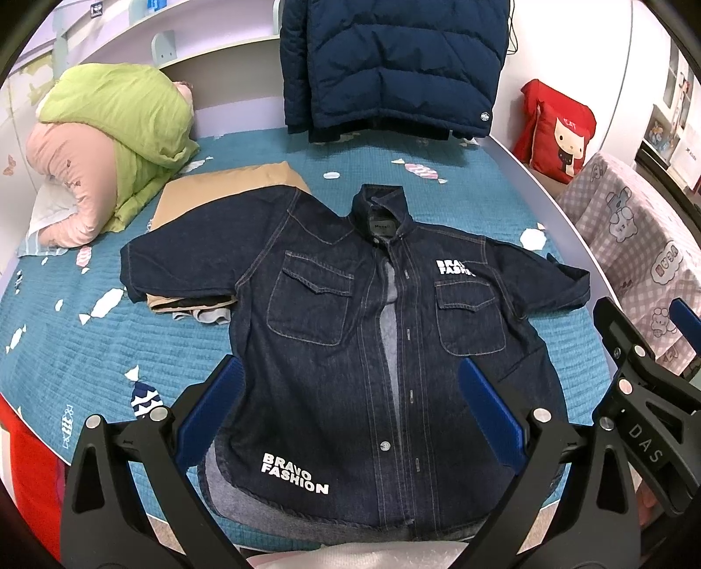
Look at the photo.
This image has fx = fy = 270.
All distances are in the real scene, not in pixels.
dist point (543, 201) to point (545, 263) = 26.8 cm
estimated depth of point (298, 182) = 48.7 cm
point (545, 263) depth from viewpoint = 43.3 cm
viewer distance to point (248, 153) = 79.2 cm
